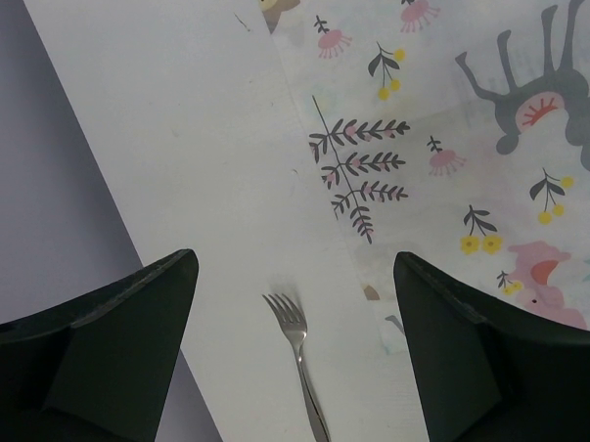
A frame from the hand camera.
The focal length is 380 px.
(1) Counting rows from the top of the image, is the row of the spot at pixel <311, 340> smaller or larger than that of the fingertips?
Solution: The row number is larger for the spot at pixel <311, 340>.
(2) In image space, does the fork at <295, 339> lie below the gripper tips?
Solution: Yes.
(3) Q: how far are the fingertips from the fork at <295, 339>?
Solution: The fingertips are 22.6 cm from the fork at <295, 339>.
